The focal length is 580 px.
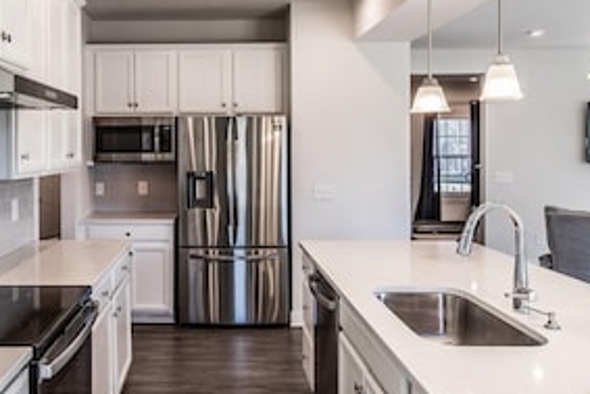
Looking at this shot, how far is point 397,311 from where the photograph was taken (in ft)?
8.01

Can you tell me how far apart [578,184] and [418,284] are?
218 inches

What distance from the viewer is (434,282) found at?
99.2 inches

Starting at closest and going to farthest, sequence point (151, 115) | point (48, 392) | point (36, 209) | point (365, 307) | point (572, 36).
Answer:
point (48, 392), point (365, 307), point (36, 209), point (151, 115), point (572, 36)

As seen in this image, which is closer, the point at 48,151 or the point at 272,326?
the point at 48,151

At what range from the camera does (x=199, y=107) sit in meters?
4.90

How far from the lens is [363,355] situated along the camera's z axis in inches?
83.1

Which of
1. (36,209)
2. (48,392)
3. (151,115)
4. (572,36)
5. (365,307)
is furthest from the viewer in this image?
(572,36)

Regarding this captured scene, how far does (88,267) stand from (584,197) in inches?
248

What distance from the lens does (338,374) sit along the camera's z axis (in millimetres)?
2502

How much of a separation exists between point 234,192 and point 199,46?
130 centimetres

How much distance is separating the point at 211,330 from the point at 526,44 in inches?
188

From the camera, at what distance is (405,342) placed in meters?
1.75

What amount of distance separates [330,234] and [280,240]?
0.43 m

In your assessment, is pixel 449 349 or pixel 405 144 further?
pixel 405 144

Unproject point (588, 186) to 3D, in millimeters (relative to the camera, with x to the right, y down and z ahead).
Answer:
(3325, -159, 7265)

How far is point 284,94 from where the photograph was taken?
500 cm

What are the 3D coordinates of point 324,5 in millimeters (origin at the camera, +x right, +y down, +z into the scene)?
(220, -1598, 4788)

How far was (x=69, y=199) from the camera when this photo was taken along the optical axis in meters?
4.61

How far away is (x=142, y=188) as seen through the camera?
527 cm

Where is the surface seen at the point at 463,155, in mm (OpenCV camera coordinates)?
(2312, -623, 8587)

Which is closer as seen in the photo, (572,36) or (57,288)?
(57,288)

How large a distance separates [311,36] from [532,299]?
312cm
